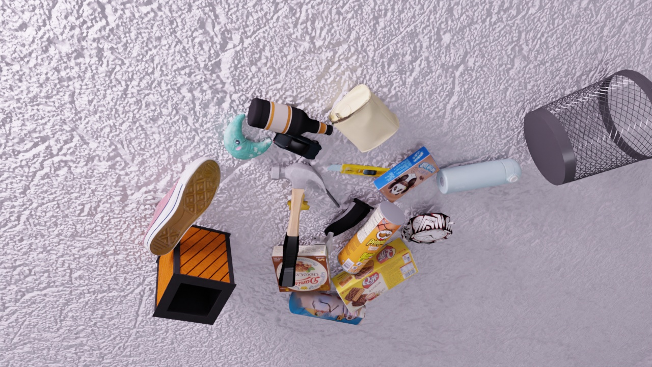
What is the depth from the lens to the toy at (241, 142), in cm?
100.2
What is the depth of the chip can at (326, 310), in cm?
136.8
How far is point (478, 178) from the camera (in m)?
1.165
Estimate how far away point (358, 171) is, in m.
1.129
